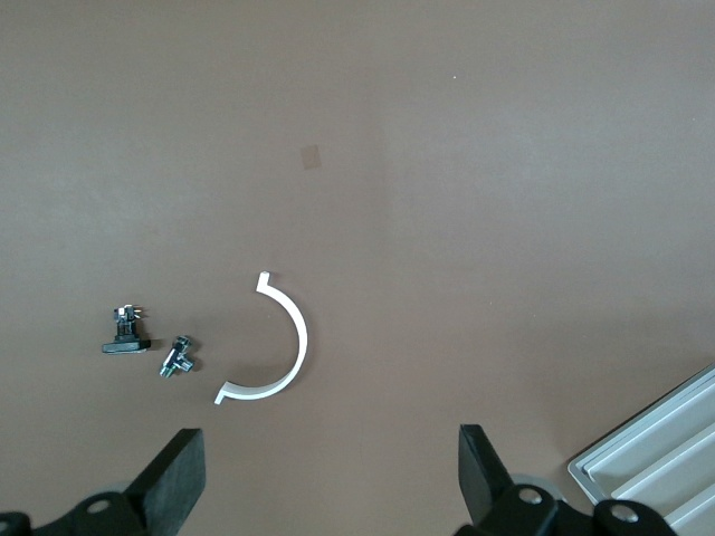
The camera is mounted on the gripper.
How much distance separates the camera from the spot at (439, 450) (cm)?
62.2

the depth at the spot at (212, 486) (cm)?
63.2

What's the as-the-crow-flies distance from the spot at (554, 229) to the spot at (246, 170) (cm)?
42.6

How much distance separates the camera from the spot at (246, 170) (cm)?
58.4

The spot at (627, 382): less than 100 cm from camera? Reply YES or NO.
YES.

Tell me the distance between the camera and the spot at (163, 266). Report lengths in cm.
59.9

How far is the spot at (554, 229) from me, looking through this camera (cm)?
58.7

